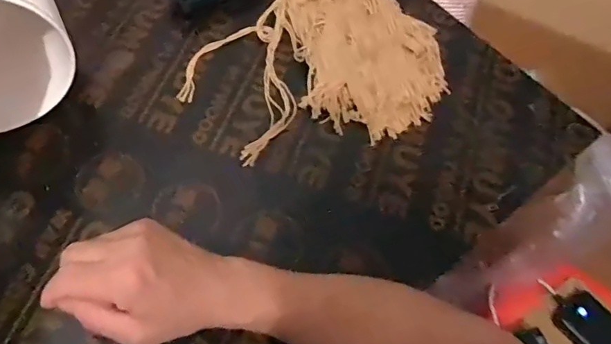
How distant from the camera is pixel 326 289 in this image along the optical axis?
37.1 cm

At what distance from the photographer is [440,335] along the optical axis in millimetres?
376

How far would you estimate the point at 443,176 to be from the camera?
19.71 inches

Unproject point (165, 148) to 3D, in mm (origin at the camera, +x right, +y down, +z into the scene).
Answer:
(-142, -24, 465)

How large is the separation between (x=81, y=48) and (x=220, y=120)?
17.7cm

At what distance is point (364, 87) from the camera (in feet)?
1.701

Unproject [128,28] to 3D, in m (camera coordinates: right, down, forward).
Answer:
(-0.204, -0.166, 0.524)

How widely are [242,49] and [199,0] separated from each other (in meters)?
0.085

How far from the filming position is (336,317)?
361 mm

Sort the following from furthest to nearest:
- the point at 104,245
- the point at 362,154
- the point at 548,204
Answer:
the point at 548,204
the point at 362,154
the point at 104,245

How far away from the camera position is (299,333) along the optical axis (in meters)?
0.348

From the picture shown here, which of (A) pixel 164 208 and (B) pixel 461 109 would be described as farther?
(B) pixel 461 109

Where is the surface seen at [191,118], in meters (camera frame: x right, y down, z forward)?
(-0.120, -0.057, 0.488)

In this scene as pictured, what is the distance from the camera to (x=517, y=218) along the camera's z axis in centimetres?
81.3

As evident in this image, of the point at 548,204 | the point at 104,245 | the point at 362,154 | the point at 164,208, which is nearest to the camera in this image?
the point at 104,245

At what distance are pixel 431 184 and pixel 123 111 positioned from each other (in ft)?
1.056

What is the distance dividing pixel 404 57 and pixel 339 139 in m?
0.120

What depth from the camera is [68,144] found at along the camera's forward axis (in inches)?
17.54

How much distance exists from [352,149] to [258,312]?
0.217 m

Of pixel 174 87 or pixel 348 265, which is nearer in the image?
pixel 348 265

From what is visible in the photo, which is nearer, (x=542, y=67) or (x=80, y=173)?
(x=80, y=173)

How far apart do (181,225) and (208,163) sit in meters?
0.070

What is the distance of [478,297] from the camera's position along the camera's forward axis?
2.643 feet
